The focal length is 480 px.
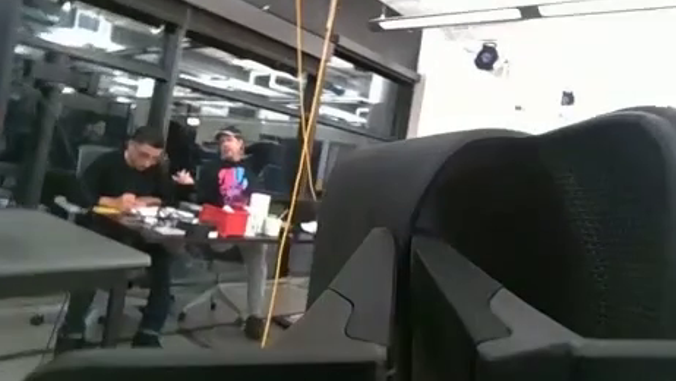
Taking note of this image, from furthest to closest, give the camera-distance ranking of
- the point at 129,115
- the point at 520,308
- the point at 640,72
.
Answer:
1. the point at 640,72
2. the point at 129,115
3. the point at 520,308

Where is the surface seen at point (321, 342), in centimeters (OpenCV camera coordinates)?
(-0.2, 1.9, 6.0)

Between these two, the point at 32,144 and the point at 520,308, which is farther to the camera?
the point at 32,144

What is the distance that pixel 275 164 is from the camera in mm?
4191

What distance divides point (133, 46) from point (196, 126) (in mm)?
779

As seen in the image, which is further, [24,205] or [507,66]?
[507,66]

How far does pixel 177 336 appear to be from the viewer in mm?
3142

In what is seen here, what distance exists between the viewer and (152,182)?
9.958ft

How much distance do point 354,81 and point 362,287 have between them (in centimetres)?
507.8

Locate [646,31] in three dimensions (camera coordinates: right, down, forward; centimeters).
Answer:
(280.6, -144.4, 409.4)

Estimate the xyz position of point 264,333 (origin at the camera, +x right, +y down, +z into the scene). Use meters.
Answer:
(-0.505, 0.984, 3.358)

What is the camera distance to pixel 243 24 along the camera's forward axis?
3.974 meters

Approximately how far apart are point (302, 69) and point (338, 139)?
0.886m

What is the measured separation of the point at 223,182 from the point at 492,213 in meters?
3.632

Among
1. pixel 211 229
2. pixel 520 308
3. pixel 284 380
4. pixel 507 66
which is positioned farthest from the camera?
pixel 507 66

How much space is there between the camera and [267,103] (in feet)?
14.422

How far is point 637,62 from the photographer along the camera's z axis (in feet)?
13.623

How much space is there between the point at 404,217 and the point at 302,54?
14.811 feet

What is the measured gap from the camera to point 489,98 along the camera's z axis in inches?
200.44

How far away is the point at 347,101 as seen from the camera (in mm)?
4988

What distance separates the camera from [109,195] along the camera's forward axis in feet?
9.460

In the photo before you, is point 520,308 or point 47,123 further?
point 47,123

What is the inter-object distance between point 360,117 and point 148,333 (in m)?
3.104
